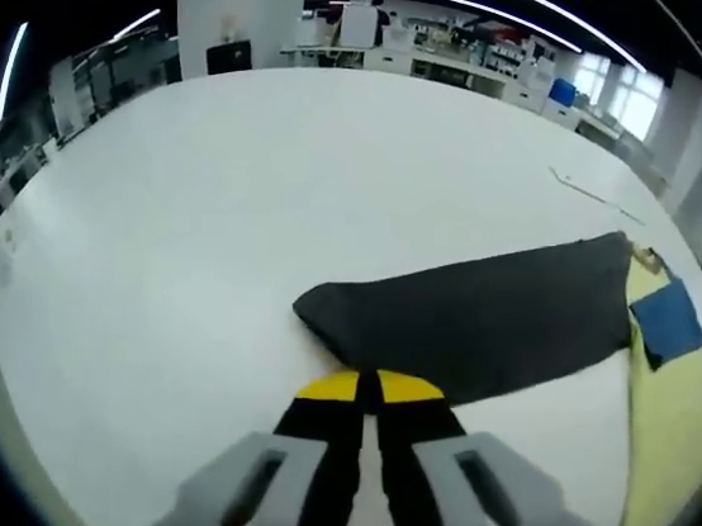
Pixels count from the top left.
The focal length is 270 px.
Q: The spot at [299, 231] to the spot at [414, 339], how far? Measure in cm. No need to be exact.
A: 13
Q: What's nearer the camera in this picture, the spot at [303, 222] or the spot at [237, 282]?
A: spot at [237, 282]
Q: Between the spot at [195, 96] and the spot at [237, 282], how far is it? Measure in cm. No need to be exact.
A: 77
